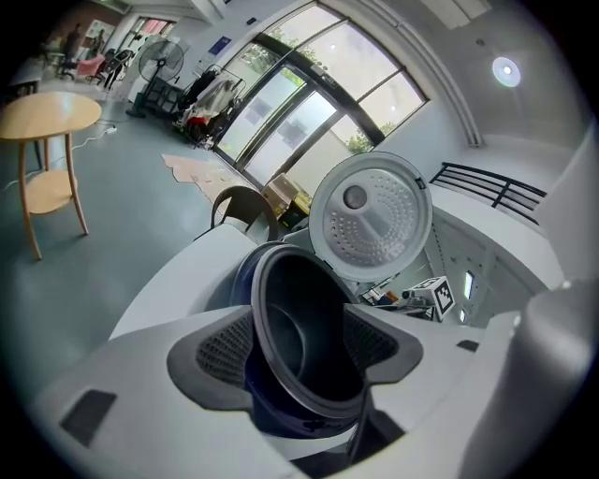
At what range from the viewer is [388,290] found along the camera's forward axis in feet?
14.78

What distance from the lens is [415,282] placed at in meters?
4.34

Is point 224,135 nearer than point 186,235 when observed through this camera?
No

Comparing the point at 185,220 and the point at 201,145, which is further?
the point at 201,145

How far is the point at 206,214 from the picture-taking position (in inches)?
59.94

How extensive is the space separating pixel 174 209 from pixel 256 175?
2.32 metres

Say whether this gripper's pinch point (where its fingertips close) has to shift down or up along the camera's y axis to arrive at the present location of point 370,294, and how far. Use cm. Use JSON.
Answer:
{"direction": "down", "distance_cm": 191.7}

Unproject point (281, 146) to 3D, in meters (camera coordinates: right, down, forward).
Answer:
(-0.419, -2.053, 2.887)

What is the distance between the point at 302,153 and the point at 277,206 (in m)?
1.51

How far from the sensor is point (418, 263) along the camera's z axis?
397.1cm

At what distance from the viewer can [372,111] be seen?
2462 millimetres

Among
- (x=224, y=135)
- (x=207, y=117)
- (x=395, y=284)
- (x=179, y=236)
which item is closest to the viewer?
(x=179, y=236)

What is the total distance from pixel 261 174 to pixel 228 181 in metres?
0.97

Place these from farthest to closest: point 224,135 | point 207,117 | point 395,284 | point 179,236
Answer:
1. point 395,284
2. point 224,135
3. point 207,117
4. point 179,236

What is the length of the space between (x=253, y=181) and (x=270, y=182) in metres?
0.96

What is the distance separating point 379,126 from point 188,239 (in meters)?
4.23

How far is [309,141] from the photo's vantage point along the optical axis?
9.285 ft

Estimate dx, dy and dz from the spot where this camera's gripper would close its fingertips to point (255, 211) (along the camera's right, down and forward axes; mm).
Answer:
(-376, -266, 1049)

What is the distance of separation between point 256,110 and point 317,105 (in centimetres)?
135.8

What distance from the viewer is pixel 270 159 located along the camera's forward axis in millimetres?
3023

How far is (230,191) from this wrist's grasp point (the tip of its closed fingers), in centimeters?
101.3

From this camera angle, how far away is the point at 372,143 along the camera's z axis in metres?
2.80

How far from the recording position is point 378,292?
178.90 inches

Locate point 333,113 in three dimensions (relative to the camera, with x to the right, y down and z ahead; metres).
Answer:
(0.750, -2.744, 2.529)

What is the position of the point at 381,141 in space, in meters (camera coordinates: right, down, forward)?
(1.914, -2.245, 2.707)

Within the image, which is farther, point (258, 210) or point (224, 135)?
point (224, 135)

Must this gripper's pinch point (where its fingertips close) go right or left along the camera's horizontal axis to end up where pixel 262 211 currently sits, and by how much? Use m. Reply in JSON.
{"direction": "left", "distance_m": 0.326}
